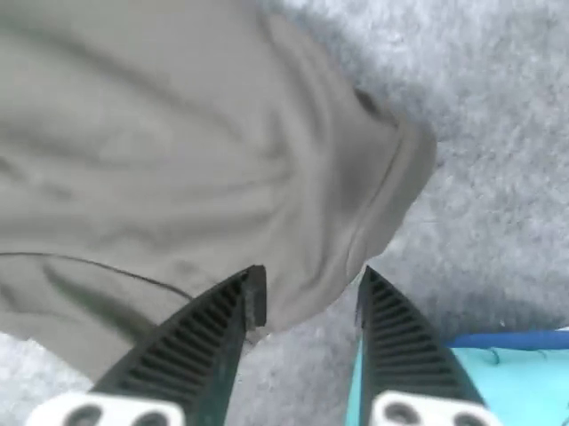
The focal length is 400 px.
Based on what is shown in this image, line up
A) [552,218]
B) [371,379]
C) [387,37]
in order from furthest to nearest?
[552,218], [387,37], [371,379]

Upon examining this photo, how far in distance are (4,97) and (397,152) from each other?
15.7 centimetres

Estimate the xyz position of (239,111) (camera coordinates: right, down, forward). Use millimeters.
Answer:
(-20, -39, 151)

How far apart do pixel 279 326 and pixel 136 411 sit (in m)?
0.134

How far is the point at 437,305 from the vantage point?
20.0 cm

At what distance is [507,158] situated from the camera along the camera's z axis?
16.6cm

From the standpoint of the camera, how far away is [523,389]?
158 millimetres

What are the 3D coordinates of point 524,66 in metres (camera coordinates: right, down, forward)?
(0.087, -0.055, 0.151)

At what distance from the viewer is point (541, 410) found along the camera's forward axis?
16.0cm

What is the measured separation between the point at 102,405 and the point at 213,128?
0.348 feet

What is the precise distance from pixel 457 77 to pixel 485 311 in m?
0.116

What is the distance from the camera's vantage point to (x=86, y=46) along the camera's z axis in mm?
153

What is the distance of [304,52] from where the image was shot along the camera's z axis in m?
0.150

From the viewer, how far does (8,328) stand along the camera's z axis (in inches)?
8.07

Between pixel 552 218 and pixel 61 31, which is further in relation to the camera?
pixel 552 218

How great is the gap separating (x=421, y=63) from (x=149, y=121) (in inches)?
4.14

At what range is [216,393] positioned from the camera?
9.0 centimetres

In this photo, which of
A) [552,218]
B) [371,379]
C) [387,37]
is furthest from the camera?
[552,218]

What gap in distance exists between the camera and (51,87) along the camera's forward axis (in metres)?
0.155

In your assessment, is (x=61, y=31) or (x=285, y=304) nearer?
(x=61, y=31)

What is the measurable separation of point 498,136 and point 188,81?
124mm

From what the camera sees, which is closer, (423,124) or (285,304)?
(423,124)

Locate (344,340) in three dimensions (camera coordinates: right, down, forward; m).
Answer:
(0.027, 0.067, 0.213)
